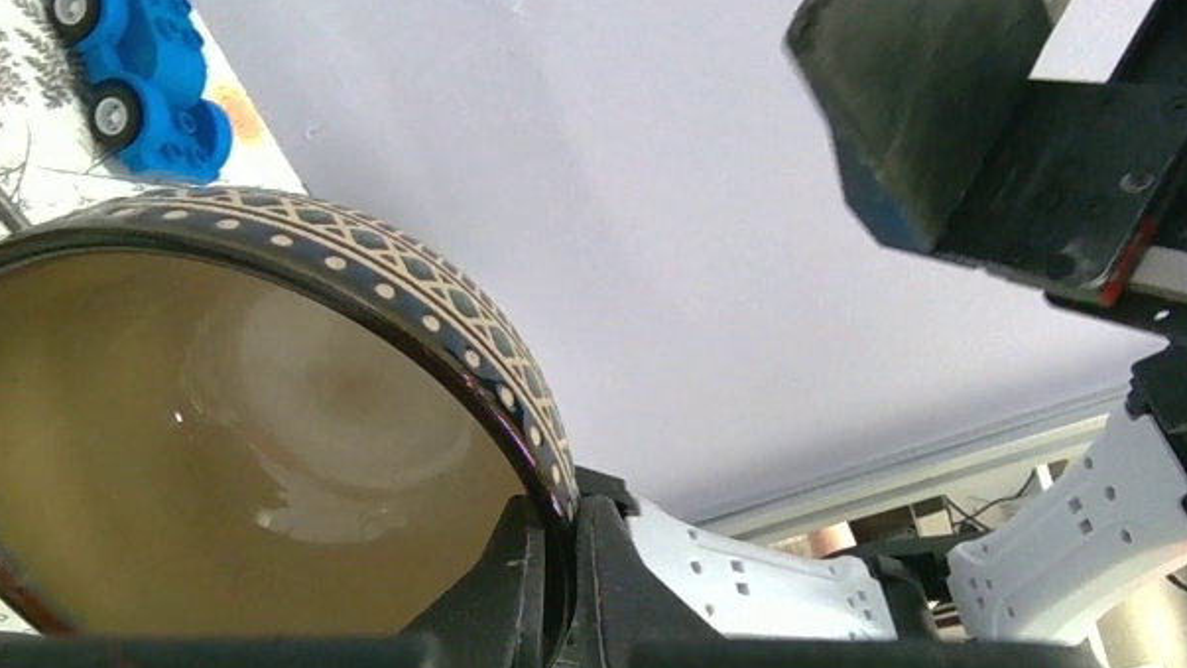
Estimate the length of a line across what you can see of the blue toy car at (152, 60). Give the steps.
Physical size ~ 5.2 cm
Edge pixels: (92, 84), (204, 41)
Size in the image = sqrt((204 - 92)**2 + (84 - 41)**2) = 120 px
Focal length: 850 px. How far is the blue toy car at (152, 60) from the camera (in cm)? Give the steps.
Depth = focal length * physical size / size in the image = 850 * 5.2 / 120 = 36.8 cm
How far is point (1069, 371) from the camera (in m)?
0.668
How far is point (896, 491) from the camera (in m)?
0.697
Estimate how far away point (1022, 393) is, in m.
0.678
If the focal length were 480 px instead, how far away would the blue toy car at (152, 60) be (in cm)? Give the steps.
Depth = focal length * physical size / size in the image = 480 * 5.2 / 120 = 20.8 cm
